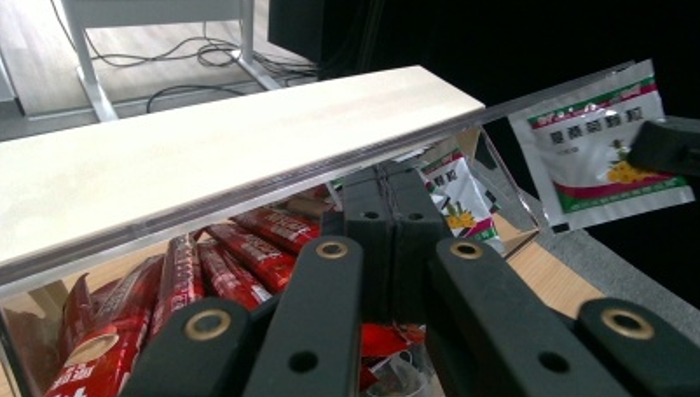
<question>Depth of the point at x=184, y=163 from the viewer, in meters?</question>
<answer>0.16m</answer>
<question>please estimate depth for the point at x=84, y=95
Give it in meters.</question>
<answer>1.64m</answer>
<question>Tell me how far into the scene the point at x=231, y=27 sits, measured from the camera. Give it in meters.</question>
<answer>2.42m</answer>
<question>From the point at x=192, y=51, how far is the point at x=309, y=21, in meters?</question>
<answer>0.75m</answer>
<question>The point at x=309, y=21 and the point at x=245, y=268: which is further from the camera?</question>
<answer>The point at x=309, y=21</answer>
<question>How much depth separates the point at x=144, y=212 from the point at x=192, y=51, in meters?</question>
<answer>2.00m</answer>
